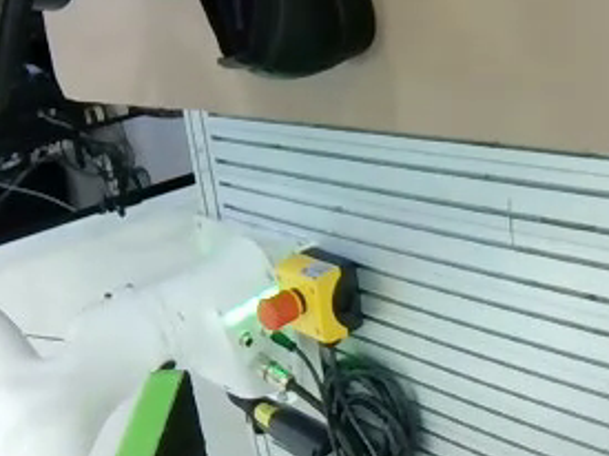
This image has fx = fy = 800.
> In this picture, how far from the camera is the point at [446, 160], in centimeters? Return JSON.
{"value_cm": 69.9}
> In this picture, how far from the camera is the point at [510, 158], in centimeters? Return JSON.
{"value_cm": 63.9}
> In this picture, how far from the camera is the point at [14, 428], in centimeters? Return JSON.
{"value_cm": 75.2}
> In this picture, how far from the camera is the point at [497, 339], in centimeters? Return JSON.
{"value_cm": 72.3}
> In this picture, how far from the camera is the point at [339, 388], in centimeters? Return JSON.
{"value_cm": 91.8}
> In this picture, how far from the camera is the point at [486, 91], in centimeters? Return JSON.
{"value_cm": 46.1}
